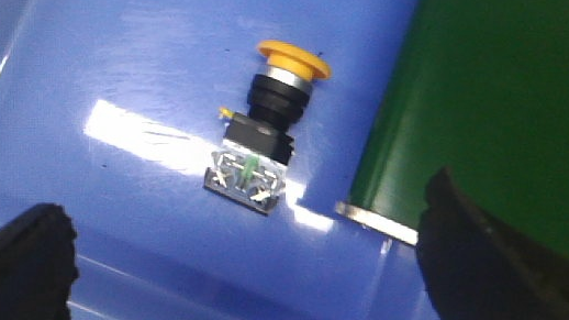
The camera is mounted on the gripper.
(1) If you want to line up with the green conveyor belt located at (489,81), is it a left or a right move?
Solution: right
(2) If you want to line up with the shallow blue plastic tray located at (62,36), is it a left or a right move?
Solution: left
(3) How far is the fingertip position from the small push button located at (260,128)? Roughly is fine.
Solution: roughly 135 mm
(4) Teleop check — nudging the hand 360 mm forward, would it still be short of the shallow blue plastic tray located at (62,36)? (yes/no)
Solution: no
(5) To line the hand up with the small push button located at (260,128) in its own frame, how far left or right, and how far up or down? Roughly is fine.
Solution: right 8 mm; down 22 mm
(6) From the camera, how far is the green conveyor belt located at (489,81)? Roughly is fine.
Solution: roughly 209 mm
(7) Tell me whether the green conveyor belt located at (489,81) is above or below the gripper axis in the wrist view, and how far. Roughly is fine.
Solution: up 10 mm
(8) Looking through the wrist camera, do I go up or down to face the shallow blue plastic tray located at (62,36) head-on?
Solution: up
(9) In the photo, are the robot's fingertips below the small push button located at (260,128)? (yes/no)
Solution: yes
